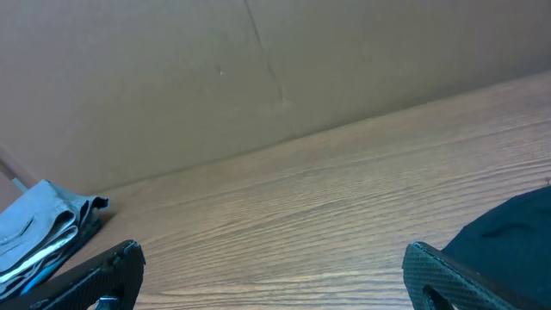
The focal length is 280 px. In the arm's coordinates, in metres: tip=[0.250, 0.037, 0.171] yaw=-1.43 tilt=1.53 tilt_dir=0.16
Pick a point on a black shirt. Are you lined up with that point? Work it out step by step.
Black shirt: at (509, 237)
Going straight down, the gripper lands: below the picture
Error right in the picture ~ 0.163 m
Error up in the picture ~ 0.125 m
Picture right, in the arm's axes = (cos(yaw), sin(yaw)) = (cos(-1.43), sin(-1.43)) = (0.140, -0.990)
Picture up, in the arm's axes = (-sin(yaw), cos(yaw)) = (0.990, 0.140)
Move = error right * picture right + error up * picture up = 0.163 * (0.140, -0.990) + 0.125 * (0.990, 0.140) = (0.147, -0.144) m
Goal = tip + move = (0.250, 0.037) + (0.147, -0.144) = (0.397, -0.107) m
Distance to move = sqrt(0.147**2 + (-0.144)**2) = 0.206 m
Lined up (within 0.02 m)? 0.206 >= 0.02, so no
